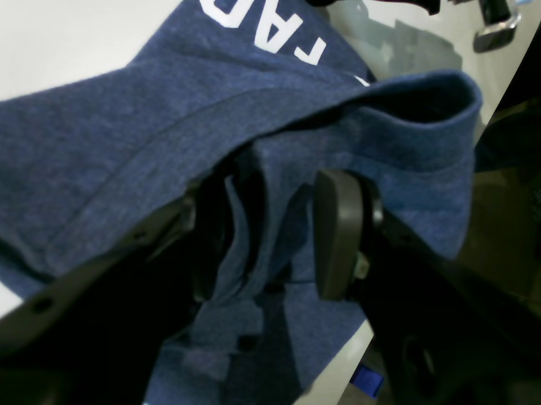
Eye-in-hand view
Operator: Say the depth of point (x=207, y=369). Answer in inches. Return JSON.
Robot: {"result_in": 6.7}
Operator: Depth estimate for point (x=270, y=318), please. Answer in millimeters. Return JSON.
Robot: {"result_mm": 181}
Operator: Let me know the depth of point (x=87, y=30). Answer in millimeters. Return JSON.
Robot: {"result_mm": 157}
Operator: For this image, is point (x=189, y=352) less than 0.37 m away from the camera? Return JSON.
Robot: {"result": true}
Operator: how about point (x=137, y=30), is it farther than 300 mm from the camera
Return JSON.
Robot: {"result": false}
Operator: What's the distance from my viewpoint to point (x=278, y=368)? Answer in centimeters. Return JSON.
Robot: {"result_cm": 18.3}
